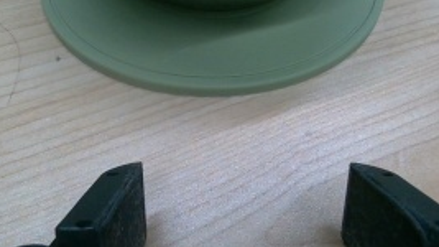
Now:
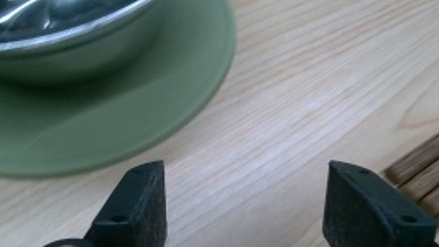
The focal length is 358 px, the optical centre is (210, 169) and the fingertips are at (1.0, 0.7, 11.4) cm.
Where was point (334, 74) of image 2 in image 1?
out of view
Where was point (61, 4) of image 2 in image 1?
out of view
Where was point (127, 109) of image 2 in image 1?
[272, 41]
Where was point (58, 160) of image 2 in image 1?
[195, 80]
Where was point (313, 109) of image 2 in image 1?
out of view
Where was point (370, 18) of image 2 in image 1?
out of view
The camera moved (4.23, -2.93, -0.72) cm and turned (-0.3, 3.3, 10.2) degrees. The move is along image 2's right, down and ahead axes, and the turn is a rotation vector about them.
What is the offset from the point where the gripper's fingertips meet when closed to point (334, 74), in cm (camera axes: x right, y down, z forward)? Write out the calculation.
In image 1: out of view, so can't triangulate
Depth by eye ≈ 16.2 cm
Right of the camera = (x - centre x) * depth / focal length = (334 - 210) * 16.2 / 358 = 5.6 cm
Down from the camera = (y - centre y) * depth / focal length = (74 - 169) * 16.2 / 358 = -4.3 cm
From the fingertips = (right, down, depth) - fingertips = (5.6, -4.3, 16.2) - (1.0, 0.7, 11.4) = (4.6, -5.0, 4.8) cm
If I closed now, would that point be between the fingertips? no
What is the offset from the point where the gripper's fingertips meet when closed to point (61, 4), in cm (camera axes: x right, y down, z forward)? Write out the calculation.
In image 1: out of view, so can't triangulate
Depth by eye ≈ 16.6 cm
Right of the camera ≈ -7.0 cm
Down from the camera ≈ -7.8 cm
From the fingertips = (right, down, depth) - fingertips = (-7.0, -7.8, 16.6) - (1.0, 0.7, 11.4) = (-8.0, -8.5, 5.2) cm
If I closed now, would that point be between the fingertips? no
